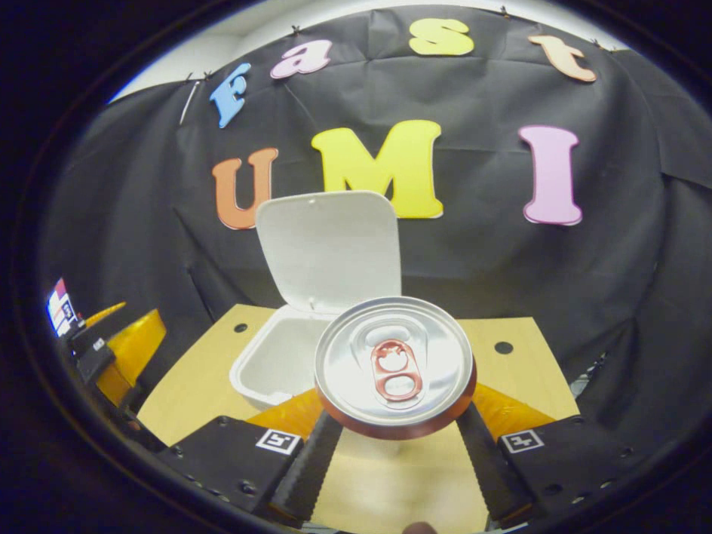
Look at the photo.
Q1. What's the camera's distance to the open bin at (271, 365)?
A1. about 30.6 cm

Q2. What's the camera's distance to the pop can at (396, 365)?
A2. about 8.4 cm

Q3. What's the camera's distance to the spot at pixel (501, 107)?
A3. about 38.6 cm

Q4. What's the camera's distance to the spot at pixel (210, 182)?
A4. about 74.6 cm

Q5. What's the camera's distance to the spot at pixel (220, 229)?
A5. about 79.7 cm

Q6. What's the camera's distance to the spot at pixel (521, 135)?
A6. about 39.0 cm

